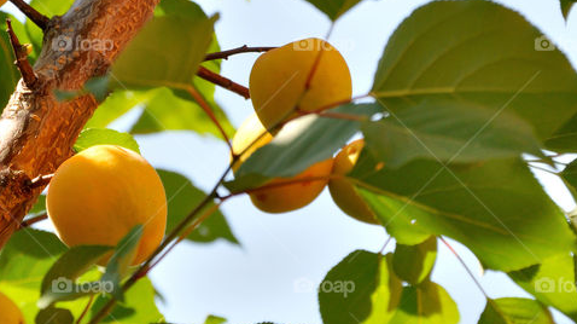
Prompt: To grasp the yellow apricot located at (x=108, y=200), what opening width is needed? (Unit: centimetres) Round it. Format: JSON
Response: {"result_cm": 4}

Prompt: Estimate the real-world distance between the green leaf located at (x=478, y=64) and the yellow apricot located at (x=108, y=200). (Unit: centimetres) Round it. Format: JSON
Response: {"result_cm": 16}

Prompt: Which of the green leaf located at (x=478, y=64) or the yellow apricot located at (x=108, y=200) is the shorter distance from the camera? Format: JSON
Response: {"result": "green leaf"}

